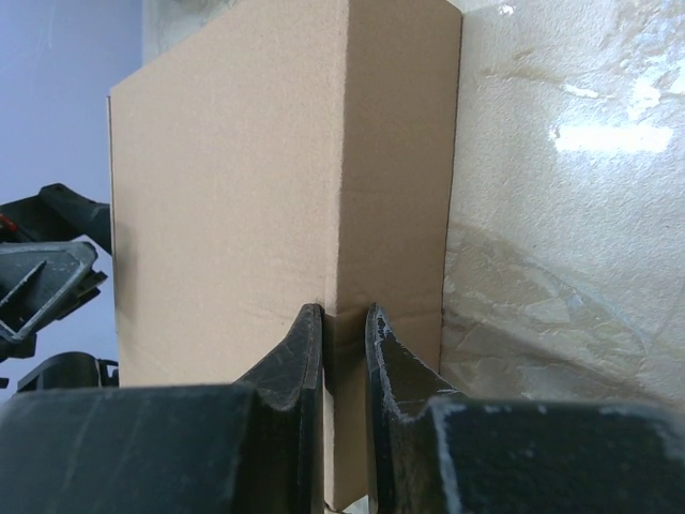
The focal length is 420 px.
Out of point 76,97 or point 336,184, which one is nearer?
point 336,184

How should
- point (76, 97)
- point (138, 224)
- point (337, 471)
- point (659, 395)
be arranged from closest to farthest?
point (659, 395)
point (337, 471)
point (138, 224)
point (76, 97)

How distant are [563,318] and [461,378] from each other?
0.050 metres

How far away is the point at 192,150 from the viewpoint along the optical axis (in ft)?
0.673

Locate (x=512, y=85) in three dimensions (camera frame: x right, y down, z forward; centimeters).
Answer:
(5.6, -6.3, 14.7)

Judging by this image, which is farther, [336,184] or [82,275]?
[82,275]

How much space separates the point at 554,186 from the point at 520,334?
0.051 m

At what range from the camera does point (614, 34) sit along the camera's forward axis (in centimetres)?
12.0

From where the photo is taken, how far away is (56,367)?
0.449m

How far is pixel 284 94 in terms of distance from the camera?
0.478ft

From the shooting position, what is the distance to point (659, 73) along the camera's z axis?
11.1 cm

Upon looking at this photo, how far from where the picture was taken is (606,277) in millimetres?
124

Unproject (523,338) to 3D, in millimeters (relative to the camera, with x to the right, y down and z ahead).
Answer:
(60, 26, 146)

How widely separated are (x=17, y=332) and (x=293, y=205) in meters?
0.250

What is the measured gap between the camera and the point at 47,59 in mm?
610

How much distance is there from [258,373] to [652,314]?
0.106 m

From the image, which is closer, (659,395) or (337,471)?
(659,395)

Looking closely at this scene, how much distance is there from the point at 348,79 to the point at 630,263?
0.318 feet

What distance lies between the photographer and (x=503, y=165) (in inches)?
5.92

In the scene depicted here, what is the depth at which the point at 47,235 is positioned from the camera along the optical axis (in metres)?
0.352

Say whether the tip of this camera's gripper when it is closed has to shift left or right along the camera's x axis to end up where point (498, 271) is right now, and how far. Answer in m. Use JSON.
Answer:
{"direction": "right", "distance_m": 0.055}

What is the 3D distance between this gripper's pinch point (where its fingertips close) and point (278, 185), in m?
0.052

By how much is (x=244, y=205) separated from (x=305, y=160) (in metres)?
0.044

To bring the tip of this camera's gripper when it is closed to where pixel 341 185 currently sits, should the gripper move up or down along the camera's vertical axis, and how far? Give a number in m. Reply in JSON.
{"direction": "up", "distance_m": 0.041}

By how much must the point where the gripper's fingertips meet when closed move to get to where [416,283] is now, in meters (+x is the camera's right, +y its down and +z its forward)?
(0.026, -0.011, 0.008)

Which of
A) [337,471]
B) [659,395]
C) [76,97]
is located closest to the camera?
[659,395]

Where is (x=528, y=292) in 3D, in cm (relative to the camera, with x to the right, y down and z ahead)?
(6.1, 1.0, 14.4)
